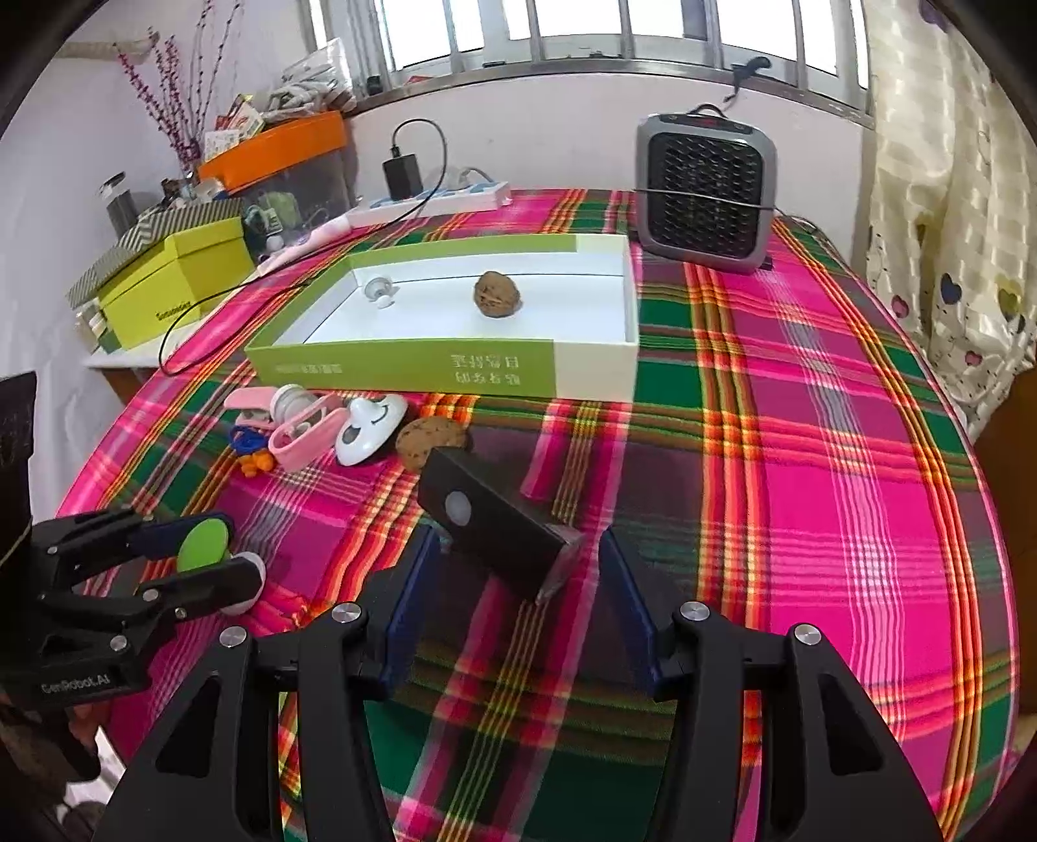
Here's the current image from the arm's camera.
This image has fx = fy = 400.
Suppose the image were accidentally flipped top-to-bottom. On which side of centre would the yellow box at (x=192, y=264) then be, left or right?
A: left B: right
Answer:
A
To push the walnut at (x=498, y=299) away from the grey heater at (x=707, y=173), should I put my hand on the right or left side of the walnut, as seen from the camera?
A: left B: right
Answer:
B
If you nudge a selection box from the walnut to the grey heater on this image using arrow keys, do you press right or left?
A: right B: left
Answer:
A
If a hand at the photo's centre retreats from the yellow box at (x=192, y=264), does it go left or right?
A: left B: right
Answer:
B
